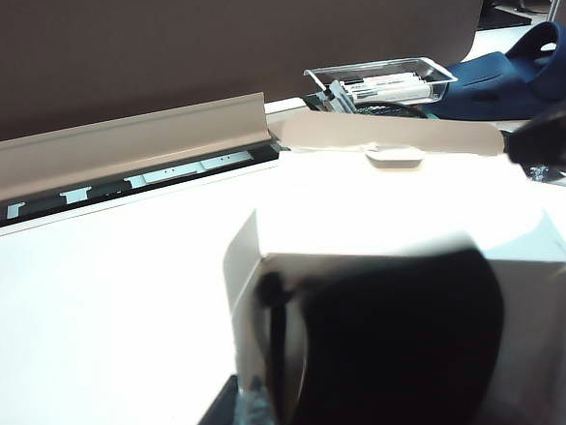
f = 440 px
Order pixel [342, 124] and pixel [309, 237] by distance to the camera: which is closest?
a) pixel [309, 237]
b) pixel [342, 124]
-> a
Order pixel [515, 343] and pixel [73, 368] by distance to the camera: which is closest?
a) pixel [515, 343]
b) pixel [73, 368]
-> a
Order pixel [56, 416] and pixel [397, 187] by distance to the camera: which is closest?
a) pixel [56, 416]
b) pixel [397, 187]
-> b
